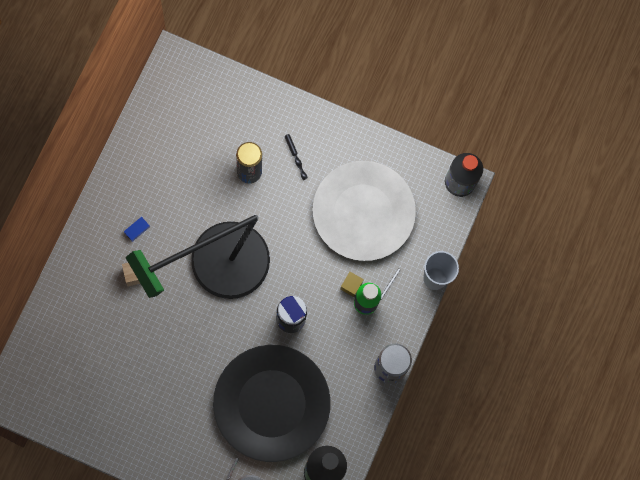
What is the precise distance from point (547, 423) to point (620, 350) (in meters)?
0.27

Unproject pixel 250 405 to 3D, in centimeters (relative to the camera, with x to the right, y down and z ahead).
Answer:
(-14.2, 33.7, 287.4)

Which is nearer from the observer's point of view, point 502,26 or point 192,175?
point 192,175

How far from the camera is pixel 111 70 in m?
2.77

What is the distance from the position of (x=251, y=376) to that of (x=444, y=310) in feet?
2.96

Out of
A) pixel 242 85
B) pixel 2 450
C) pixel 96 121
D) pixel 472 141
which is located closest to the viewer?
pixel 96 121

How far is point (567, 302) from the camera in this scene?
3674 millimetres

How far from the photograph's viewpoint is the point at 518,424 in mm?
3595

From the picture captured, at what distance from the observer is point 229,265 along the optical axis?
2.92 meters

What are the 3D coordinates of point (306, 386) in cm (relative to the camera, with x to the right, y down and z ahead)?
(-2.8, 30.0, 288.5)

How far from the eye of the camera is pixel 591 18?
12.666ft

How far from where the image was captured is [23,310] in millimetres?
2902

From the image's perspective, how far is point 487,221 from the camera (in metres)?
3.71

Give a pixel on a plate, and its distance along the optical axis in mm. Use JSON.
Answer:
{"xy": [364, 210], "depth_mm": 2979}

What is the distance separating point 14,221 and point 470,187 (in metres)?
0.94

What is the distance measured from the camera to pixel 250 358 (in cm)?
288.6

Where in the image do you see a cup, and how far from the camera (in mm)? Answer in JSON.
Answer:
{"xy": [440, 270], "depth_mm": 2957}

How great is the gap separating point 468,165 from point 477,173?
3.9cm
